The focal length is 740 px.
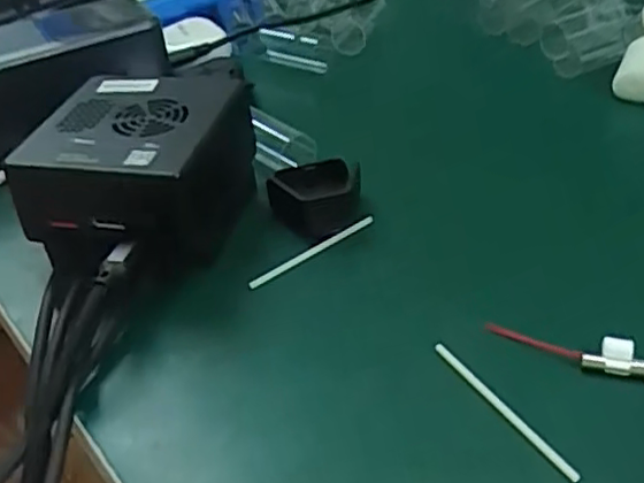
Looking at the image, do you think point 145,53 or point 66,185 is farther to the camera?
point 145,53

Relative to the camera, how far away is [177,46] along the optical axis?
0.420 meters

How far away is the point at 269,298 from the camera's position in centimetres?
28.3

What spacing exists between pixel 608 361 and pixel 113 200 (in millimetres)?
176

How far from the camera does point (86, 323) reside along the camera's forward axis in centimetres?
24.5

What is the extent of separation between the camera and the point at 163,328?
0.265 meters

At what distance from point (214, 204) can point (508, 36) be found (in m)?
0.257

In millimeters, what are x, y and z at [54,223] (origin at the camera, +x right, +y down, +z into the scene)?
(-100, -7, 276)

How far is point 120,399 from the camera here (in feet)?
0.845

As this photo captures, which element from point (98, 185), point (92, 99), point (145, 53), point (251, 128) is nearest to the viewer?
point (98, 185)

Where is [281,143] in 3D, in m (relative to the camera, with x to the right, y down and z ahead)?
(-0.018, -0.044, 0.332)

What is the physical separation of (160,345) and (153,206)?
0.163 ft

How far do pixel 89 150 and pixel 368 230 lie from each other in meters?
0.114

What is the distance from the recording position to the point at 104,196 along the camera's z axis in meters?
0.268

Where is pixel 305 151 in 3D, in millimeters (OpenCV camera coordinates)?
(-8, -42, 341)

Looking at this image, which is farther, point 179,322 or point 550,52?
point 550,52

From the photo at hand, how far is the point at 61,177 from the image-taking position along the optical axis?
26.9cm

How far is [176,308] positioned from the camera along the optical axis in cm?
26.7

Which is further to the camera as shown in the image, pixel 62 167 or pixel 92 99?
pixel 92 99

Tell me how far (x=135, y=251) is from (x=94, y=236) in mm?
25

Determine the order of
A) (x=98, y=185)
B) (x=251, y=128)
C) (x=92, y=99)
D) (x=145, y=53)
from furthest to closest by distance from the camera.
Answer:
1. (x=145, y=53)
2. (x=251, y=128)
3. (x=92, y=99)
4. (x=98, y=185)

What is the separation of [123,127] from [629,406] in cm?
20.5

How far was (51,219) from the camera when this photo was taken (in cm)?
27.6
